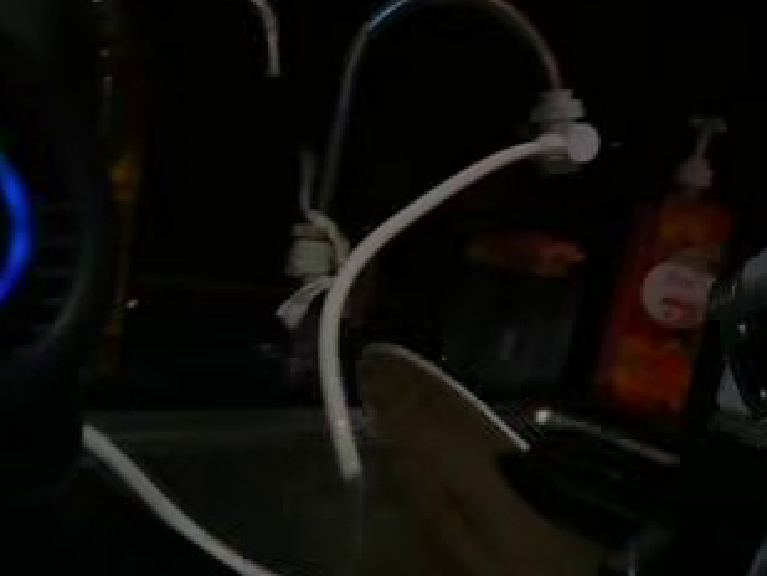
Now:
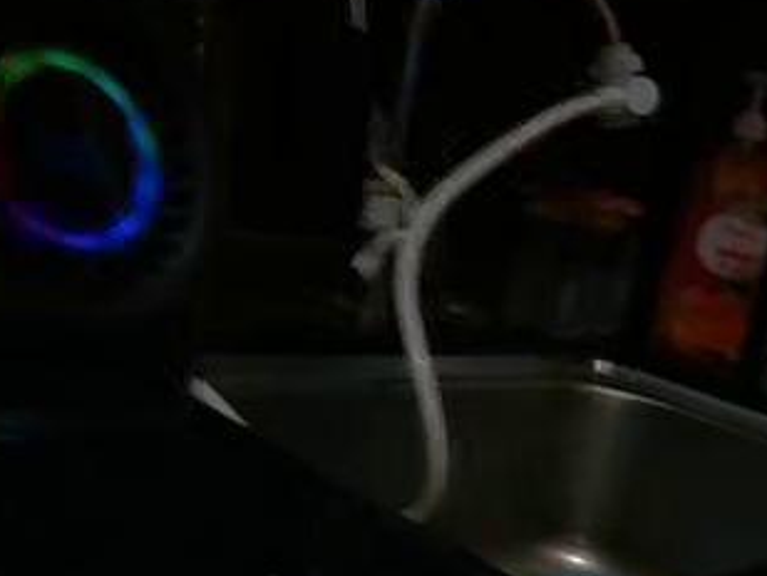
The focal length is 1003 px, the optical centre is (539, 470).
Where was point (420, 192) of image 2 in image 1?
[351, 237]
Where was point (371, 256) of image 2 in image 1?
[298, 304]
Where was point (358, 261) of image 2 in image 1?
[285, 309]
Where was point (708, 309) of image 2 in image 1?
[652, 358]
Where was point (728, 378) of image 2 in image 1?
[671, 430]
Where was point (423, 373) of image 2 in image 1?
[342, 432]
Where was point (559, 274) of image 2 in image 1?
[498, 320]
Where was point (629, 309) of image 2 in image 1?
[570, 356]
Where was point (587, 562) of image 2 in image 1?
out of view
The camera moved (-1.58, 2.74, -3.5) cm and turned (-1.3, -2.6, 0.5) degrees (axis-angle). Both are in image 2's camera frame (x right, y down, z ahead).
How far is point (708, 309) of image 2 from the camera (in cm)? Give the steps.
Same point in image 1: (652, 358)
Lens distortion: small
With the camera's turn undone = (652, 358) rotated by (1.3, 2.6, -0.5) degrees = (698, 333)
Shift in y = 333 - 309 = 24 px
Pixels from centre = 333 - 470 = -137 px
Depth = (focal length * move down - pixels from centre * move ahead) / shift = (1003 * 2.74 - (-137) * (-3.5)) / 24 = (2748.22 - 479.5) / 24 = 2268.72 / 24 = 94.5 cm
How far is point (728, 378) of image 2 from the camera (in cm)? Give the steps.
Same point in image 1: (671, 430)
Lens distortion: small
With the camera's turn undone = (671, 430) rotated by (1.3, 2.6, -0.5) degrees = (717, 405)
Shift in y = 405 - 378 = 27 px
Pixels from centre = 405 - 470 = -65 px
Depth = (focal length * move down - pixels from centre * move ahead) / shift = (1003 * 2.74 - (-65) * (-3.5)) / 27 = (2748.22 - 227.5) / 27 = 2520.72 / 27 = 93.4 cm
